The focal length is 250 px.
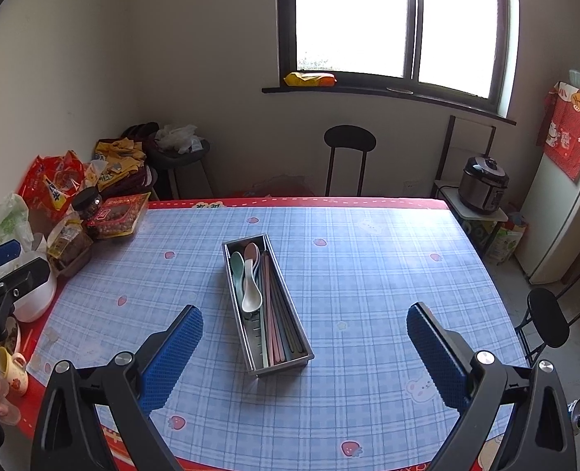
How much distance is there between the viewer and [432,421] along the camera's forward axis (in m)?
0.26

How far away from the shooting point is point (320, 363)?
1.176ft

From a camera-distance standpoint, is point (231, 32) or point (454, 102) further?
point (454, 102)

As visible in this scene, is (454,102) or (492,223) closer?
(454,102)

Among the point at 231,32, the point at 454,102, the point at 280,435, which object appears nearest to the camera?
the point at 280,435

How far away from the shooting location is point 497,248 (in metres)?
1.27

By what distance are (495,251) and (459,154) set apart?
2.304 ft

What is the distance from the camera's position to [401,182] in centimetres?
142.3

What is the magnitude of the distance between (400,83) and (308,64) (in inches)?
20.60

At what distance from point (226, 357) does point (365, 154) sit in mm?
1057

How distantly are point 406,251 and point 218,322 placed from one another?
42.1 cm

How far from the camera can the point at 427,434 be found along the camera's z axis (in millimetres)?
243

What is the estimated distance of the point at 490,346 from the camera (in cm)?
32.4

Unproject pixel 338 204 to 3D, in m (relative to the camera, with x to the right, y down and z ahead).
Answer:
(0.130, -0.083, 0.670)

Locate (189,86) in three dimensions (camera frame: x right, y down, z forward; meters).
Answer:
(-0.539, -0.782, 1.097)

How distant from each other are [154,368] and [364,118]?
136.5 cm

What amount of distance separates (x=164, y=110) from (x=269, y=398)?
143.8 centimetres

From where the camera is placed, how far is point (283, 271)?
1.664 ft

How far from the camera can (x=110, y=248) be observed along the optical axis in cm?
57.6

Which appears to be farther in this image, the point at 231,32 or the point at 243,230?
the point at 231,32

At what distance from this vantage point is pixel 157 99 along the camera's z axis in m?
1.13

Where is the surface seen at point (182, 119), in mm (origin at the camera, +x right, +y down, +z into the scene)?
(-600, -635, 1212)

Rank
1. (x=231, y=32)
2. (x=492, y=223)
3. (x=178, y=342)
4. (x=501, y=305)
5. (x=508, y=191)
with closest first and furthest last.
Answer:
(x=178, y=342)
(x=501, y=305)
(x=231, y=32)
(x=492, y=223)
(x=508, y=191)
